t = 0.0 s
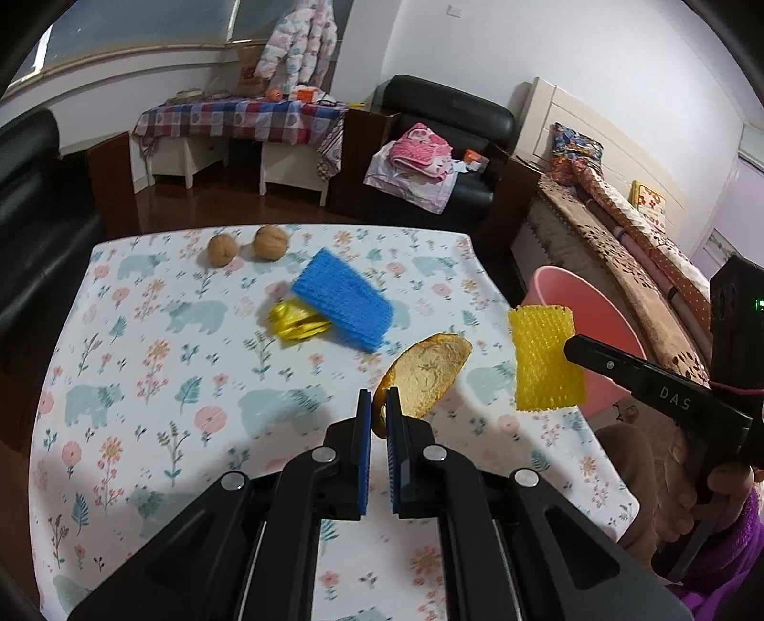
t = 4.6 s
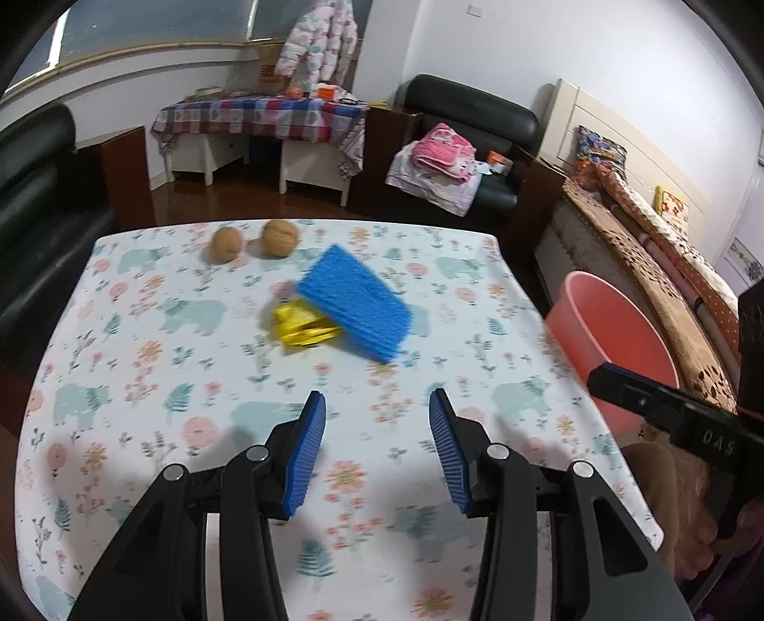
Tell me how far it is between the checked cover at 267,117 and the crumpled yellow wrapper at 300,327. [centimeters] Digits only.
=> 140.7
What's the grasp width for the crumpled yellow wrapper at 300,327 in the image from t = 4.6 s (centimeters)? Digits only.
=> 3.2
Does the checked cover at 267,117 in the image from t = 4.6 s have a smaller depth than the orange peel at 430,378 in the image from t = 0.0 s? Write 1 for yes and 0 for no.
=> 0
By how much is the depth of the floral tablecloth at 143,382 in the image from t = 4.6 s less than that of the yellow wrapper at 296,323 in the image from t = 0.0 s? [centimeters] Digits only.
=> 7.4
